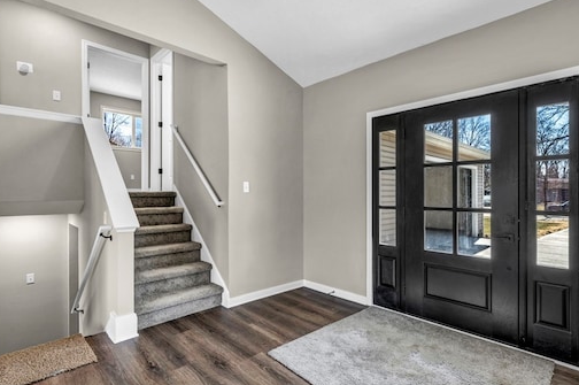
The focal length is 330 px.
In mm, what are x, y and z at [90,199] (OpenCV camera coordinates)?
(-2142, 75, 3450)

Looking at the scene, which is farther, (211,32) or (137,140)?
(137,140)

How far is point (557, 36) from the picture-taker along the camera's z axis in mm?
2382

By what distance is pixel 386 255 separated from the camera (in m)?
3.37

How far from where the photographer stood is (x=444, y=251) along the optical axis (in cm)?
296

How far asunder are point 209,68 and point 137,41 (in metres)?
2.30

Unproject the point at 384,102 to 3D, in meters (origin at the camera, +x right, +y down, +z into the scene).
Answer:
(0.95, -0.90, 3.37)

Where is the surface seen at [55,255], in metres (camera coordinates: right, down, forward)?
(-3.42, 0.92, 4.68)

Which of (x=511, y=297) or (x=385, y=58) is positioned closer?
(x=511, y=297)

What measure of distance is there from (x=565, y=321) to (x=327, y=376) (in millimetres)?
1684

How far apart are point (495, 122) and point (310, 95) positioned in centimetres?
207

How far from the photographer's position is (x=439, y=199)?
9.74 ft

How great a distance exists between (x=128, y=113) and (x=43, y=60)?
3155mm

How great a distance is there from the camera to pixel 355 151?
3611mm

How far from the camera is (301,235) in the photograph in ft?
13.7

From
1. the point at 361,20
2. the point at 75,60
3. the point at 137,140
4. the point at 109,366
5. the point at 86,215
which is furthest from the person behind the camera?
the point at 137,140

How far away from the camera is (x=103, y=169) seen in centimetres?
302

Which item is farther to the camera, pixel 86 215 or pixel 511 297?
pixel 86 215

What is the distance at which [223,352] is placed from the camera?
8.17ft

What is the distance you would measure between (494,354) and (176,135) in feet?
13.4

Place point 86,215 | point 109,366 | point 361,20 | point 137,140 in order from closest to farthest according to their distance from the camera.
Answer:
1. point 109,366
2. point 361,20
3. point 86,215
4. point 137,140

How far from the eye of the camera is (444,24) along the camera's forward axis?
2802 millimetres

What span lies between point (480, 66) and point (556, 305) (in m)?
1.88
